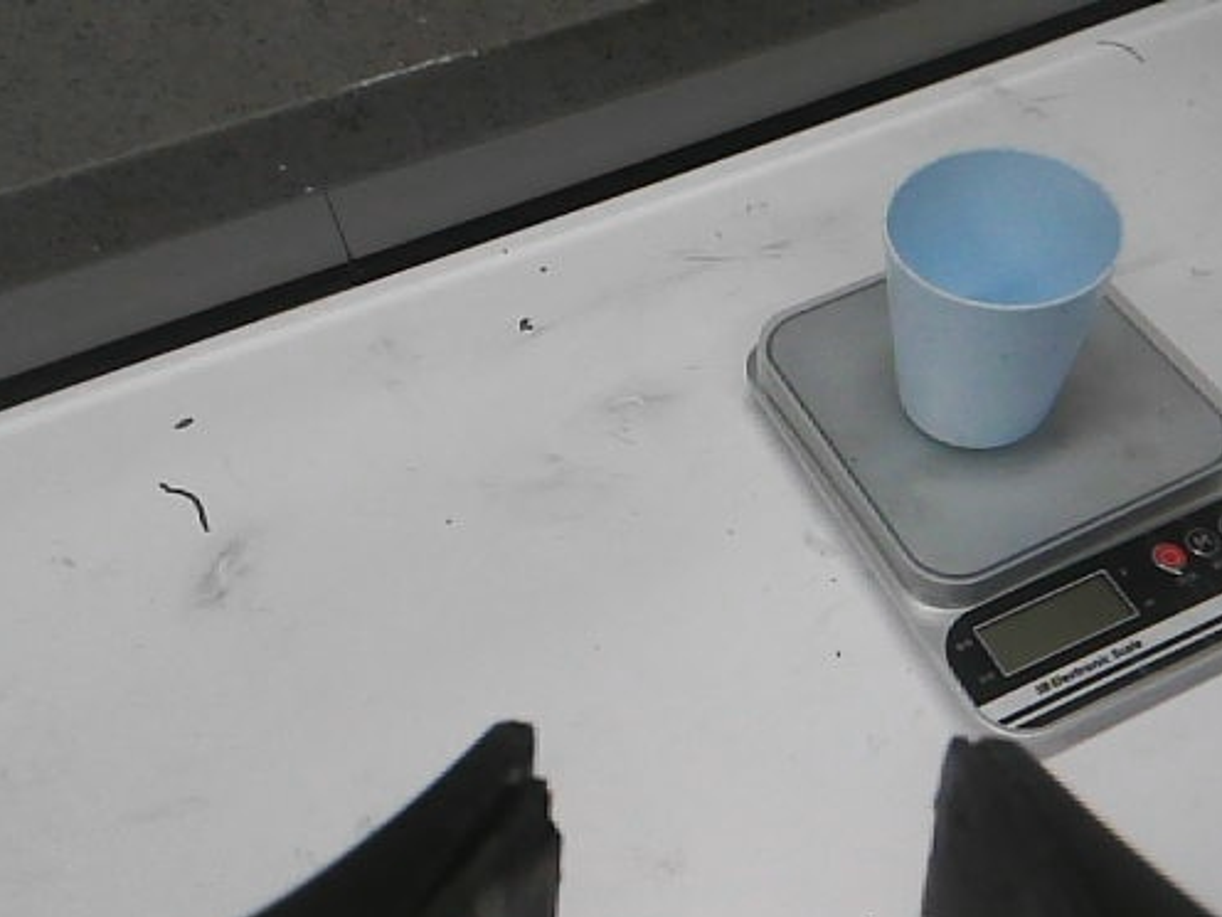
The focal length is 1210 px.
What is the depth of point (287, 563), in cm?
46.5
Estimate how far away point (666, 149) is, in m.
0.592
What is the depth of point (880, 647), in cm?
43.5
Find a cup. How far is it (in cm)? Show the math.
Position in the image: (1003, 240)
Endpoints: (1002, 149), (1002, 444)
Size in pixels = 444 - 149 = 295 px
Actual size ~ 10.0 cm
Depth = focal length * actual size / size in pixels = 1210 * 10.0 / 295 = 41.0 cm
